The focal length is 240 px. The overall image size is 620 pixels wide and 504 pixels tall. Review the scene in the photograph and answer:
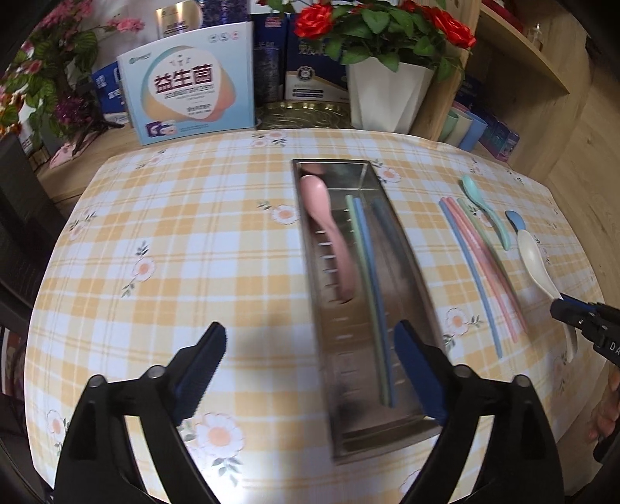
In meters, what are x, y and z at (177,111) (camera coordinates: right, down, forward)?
(-0.268, -0.299, 0.367)

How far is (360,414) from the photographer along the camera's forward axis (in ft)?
0.507

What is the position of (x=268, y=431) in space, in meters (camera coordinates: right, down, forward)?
(-0.030, 0.130, 0.142)

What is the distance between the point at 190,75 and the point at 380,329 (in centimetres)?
50.9

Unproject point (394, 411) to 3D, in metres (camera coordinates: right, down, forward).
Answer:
(0.070, 0.125, 0.155)

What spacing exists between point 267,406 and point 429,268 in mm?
209

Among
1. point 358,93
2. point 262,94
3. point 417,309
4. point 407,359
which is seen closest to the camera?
point 407,359

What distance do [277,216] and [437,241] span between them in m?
0.194

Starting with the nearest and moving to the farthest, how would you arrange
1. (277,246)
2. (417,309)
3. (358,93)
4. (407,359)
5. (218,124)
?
(407,359), (417,309), (277,246), (358,93), (218,124)

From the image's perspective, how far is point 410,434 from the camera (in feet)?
0.395

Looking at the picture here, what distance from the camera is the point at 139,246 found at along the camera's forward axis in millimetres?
224

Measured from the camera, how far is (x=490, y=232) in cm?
28.8

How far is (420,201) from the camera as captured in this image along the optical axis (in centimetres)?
30.2

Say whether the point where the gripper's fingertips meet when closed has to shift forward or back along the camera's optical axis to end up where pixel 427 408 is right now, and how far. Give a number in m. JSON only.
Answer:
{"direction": "back", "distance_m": 0.064}

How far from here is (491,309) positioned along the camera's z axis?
0.212 m

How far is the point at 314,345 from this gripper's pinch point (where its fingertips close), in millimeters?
66

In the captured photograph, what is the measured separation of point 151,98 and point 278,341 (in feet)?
1.656

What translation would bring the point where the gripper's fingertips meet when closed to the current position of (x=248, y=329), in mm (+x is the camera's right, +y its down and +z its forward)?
(-49, 25, 58)

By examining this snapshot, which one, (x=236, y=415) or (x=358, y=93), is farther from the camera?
(x=358, y=93)

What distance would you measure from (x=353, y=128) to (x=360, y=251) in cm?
36.4

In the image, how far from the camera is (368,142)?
1.236 feet

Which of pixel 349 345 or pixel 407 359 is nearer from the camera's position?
pixel 407 359

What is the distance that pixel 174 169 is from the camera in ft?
1.007

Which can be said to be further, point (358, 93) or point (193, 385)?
point (358, 93)

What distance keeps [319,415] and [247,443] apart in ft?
0.198

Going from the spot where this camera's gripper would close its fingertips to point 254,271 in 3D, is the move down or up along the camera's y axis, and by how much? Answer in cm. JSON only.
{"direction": "up", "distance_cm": 2.2}

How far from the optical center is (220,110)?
1.287 ft
